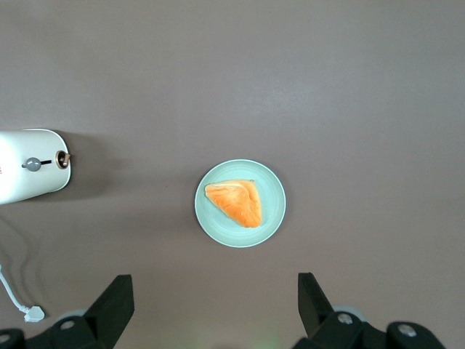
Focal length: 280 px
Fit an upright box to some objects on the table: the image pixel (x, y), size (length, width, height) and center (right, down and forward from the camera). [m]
light green plate: [219, 227]; [0.197, 0.193, 0.018]; [0.017, 0.066, 0.629] m

